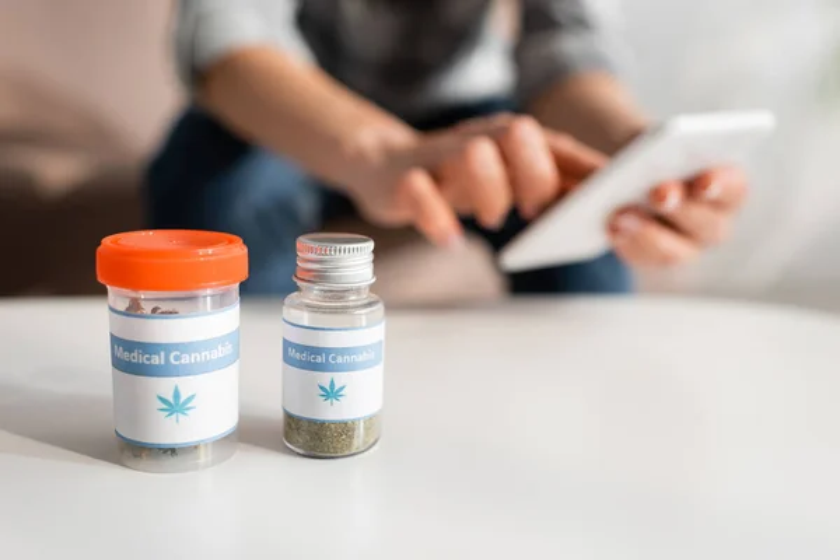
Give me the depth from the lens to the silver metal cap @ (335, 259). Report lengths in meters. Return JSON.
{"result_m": 0.442}
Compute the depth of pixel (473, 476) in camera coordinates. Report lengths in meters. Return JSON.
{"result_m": 0.459}
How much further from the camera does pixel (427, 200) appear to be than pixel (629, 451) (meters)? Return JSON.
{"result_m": 0.142}
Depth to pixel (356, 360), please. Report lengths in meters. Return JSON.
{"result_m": 0.449}
